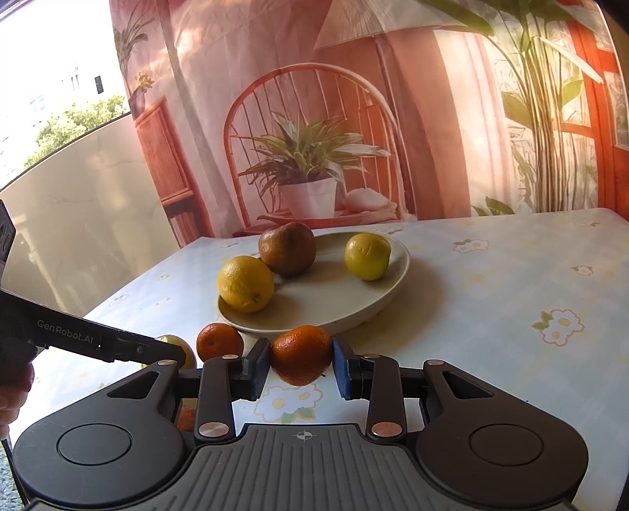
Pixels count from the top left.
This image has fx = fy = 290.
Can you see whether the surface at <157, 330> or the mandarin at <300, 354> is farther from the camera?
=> the surface at <157, 330>
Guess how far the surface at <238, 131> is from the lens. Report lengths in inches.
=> 23.7 inches
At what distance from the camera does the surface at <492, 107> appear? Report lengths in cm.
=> 36.5 centimetres
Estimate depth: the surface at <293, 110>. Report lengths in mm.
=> 524 millimetres
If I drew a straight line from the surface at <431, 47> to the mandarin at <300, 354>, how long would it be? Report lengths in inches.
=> 20.8 inches
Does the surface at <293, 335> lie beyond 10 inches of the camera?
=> no
